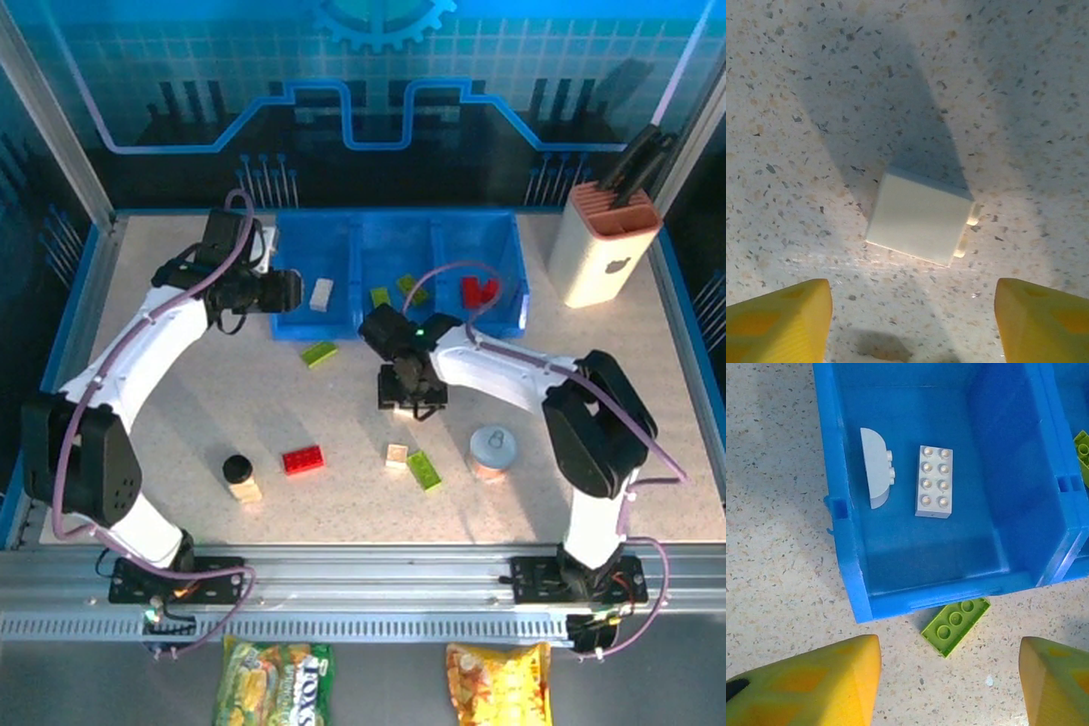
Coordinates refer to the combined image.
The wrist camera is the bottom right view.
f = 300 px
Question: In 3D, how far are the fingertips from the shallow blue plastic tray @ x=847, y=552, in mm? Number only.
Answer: 90

